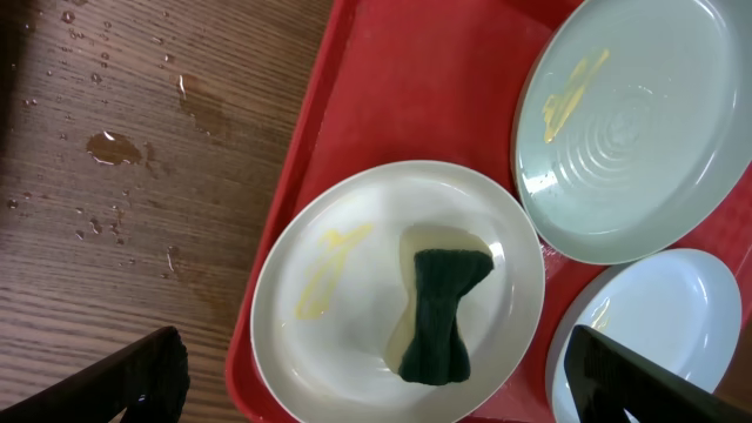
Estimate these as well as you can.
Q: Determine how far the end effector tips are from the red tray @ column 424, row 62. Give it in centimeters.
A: 17.4 cm.
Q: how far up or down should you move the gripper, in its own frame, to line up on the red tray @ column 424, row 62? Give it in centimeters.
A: 5.3 cm up.
